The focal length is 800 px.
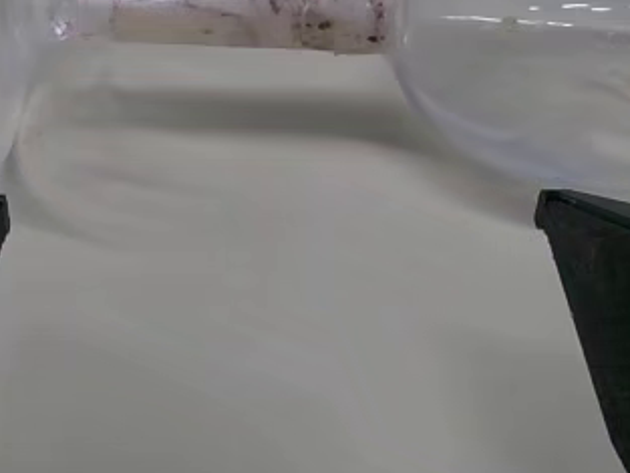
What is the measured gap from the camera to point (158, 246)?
167 mm

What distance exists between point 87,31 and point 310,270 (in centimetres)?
6.9

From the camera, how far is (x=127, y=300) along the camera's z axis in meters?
0.156

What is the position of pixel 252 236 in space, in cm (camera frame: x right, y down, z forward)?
(-1.4, 0.0, 17.2)

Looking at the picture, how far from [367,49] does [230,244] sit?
0.051 metres

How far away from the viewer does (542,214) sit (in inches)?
4.30

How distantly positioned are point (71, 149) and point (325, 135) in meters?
0.061

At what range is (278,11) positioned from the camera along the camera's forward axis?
0.515 ft

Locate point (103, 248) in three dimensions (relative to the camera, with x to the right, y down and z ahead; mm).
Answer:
(-45, 3, 164)

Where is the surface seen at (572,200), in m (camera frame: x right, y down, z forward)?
(0.031, -0.005, 0.103)

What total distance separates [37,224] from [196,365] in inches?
1.94

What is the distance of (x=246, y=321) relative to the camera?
15.7cm

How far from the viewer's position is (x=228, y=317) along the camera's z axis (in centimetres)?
15.7

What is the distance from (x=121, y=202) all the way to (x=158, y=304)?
3.0cm

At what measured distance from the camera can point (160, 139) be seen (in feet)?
0.612

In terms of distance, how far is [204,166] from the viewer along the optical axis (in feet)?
0.602

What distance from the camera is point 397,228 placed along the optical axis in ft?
0.577
